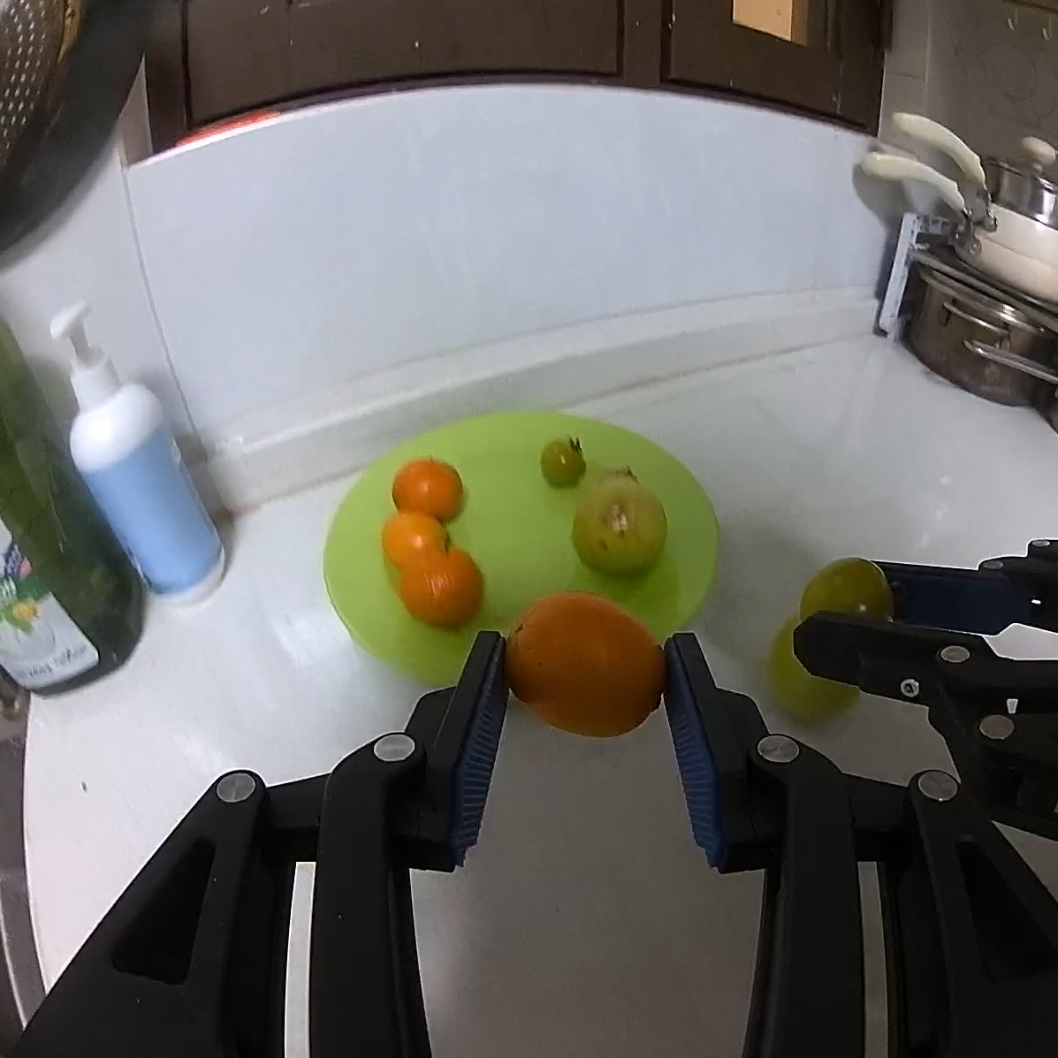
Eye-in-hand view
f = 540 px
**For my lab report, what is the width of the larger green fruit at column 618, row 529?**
4.7 cm

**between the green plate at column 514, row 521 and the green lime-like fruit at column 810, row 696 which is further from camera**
The green plate

